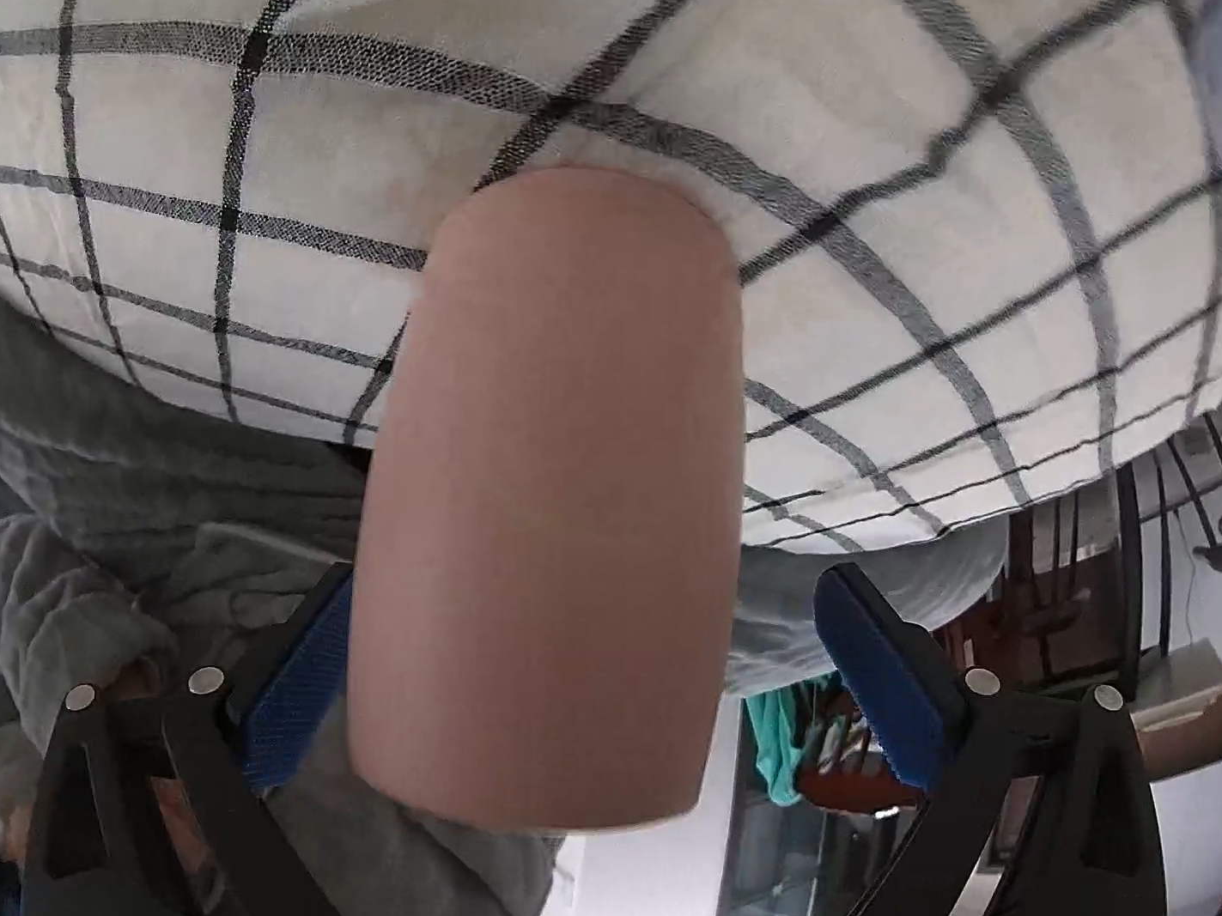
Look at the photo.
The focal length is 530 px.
What's the camera's distance to the checked tablecloth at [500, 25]? Reply in plain English.
The camera sees the checked tablecloth at a depth of 59 millimetres.

how wide would u say the plain pink cup is
Reply in plain English.
From the image, the width of the plain pink cup is estimated at 57 millimetres.

